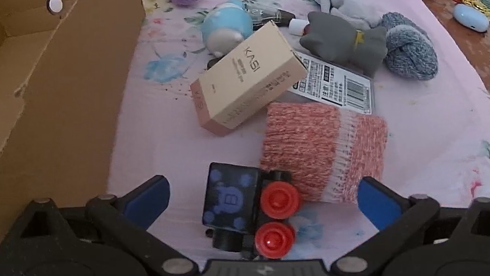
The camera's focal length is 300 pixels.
> In camera-relative terms, what left/right, up/down and forward/back movement carries the pink knitted cloth seen at (x=328, y=146) to the position of the blue-grey knitted sock seen at (x=412, y=57)? In cm, please. Round it.
10 cm to the right; 7 cm up; 7 cm forward
> Based on the photo, is the pink knitted cloth seen at (x=328, y=146) narrow enough to grip with fingers that open to 5 cm? Answer yes or no.
No
